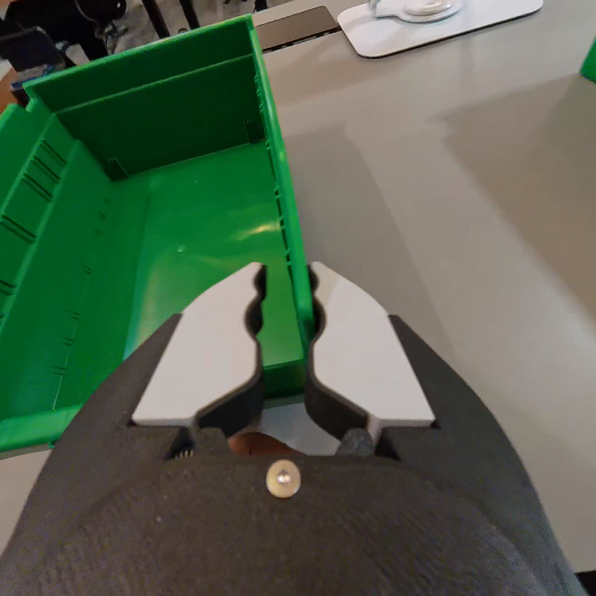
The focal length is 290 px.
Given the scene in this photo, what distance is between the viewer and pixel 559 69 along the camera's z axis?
280 millimetres

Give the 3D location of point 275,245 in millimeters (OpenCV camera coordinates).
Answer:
(-18, -45, 236)

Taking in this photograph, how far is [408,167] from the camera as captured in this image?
0.255 meters

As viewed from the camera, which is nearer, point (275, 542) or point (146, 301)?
point (275, 542)

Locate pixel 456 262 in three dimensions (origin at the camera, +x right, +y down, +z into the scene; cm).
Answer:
(11.3, -2.7, 20.5)

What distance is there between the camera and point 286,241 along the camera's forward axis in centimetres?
13.6

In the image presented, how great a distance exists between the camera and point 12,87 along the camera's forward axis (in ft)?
1.259

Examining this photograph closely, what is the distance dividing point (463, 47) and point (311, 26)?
23.7cm

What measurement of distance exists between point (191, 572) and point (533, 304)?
218 mm

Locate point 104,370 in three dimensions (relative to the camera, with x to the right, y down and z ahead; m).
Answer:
(-0.140, 0.051, 0.205)

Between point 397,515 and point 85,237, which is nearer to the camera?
point 397,515

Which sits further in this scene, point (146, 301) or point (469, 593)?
point (146, 301)

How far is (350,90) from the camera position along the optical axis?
0.326m

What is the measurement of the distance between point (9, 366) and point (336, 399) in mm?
215

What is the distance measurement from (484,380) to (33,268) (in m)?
0.306

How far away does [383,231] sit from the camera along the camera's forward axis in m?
0.228

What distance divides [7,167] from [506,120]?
419mm

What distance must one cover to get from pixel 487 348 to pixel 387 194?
0.143 metres

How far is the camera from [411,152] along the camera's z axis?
263mm

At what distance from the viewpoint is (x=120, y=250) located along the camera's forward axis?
0.850ft

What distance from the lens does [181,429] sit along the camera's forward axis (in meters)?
0.063
